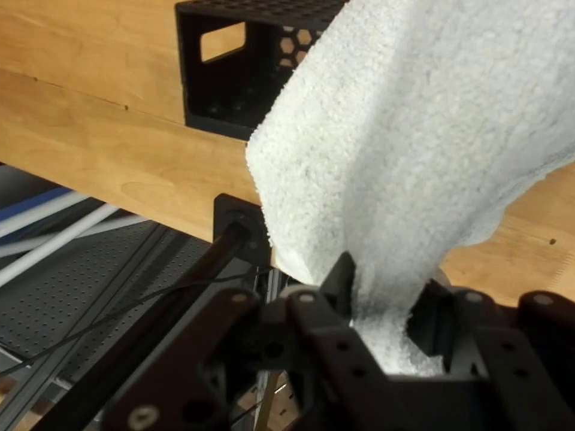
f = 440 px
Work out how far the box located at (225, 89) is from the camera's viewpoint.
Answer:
The depth is 0.332 m.
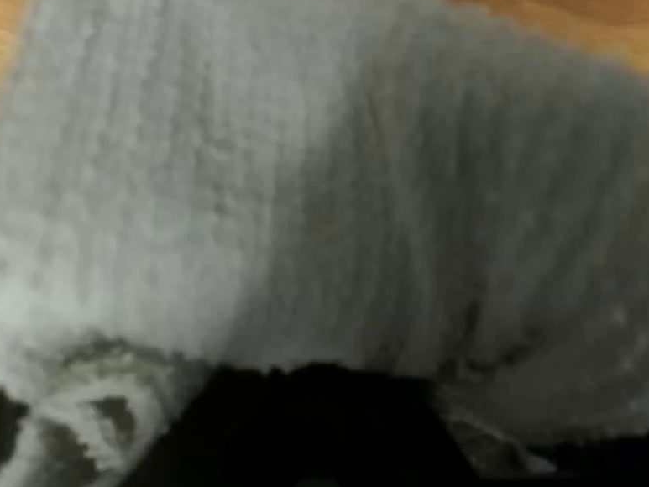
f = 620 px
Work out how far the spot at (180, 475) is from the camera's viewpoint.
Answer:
The depth is 0.087 m.
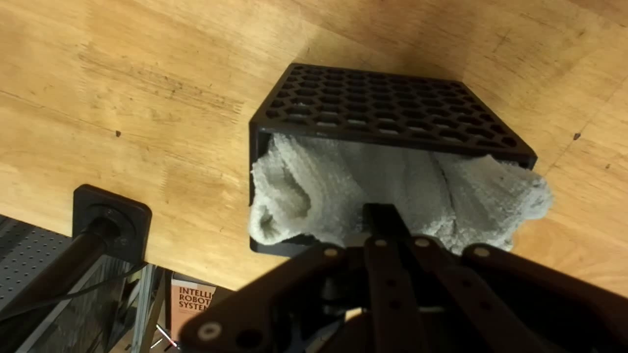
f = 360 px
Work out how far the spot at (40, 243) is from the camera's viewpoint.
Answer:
The depth is 0.987 m.
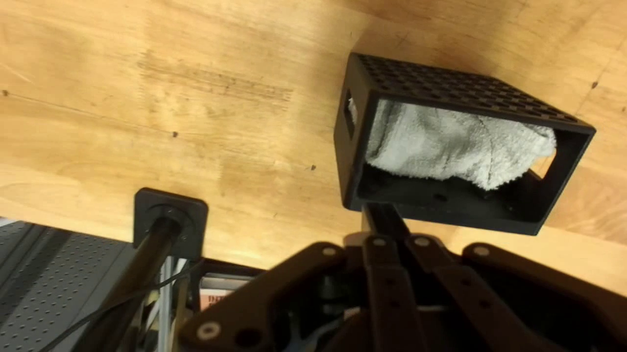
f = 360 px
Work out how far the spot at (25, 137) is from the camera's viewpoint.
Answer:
The depth is 0.354 m.
